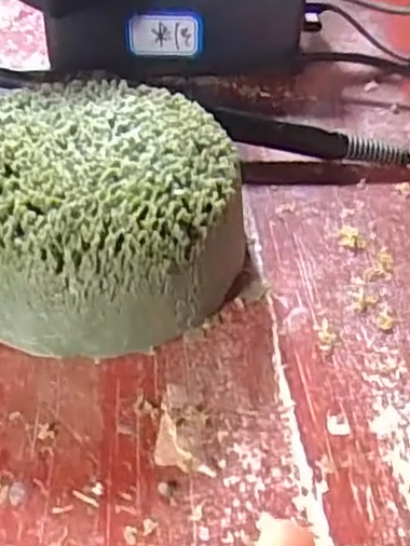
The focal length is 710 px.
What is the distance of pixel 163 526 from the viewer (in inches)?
7.69

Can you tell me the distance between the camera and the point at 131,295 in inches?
8.74

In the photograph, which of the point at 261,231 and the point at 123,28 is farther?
the point at 123,28

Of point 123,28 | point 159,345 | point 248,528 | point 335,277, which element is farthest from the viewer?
point 123,28

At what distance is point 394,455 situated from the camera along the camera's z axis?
0.213m

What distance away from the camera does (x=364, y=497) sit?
20.4cm

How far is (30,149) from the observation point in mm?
237

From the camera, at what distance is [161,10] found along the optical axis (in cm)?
34.5

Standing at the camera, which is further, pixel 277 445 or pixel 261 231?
pixel 261 231

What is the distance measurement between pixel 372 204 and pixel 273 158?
0.050 meters

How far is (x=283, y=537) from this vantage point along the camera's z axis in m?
0.126

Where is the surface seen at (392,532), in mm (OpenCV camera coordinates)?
(50, 70, 196)

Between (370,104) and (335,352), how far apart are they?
0.168 m

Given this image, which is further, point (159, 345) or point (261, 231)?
point (261, 231)

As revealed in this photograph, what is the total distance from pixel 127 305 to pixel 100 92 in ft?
0.301

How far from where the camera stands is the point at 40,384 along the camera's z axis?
0.746 feet

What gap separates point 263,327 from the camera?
9.75 inches

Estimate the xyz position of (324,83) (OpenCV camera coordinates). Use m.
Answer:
(0.063, -0.100, 0.373)

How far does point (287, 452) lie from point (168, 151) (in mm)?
104

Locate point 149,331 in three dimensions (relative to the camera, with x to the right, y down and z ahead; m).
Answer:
(-0.018, 0.019, 0.234)

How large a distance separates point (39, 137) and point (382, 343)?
13.7 centimetres

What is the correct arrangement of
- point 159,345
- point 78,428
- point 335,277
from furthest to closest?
point 335,277
point 159,345
point 78,428

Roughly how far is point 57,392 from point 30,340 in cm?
1.9
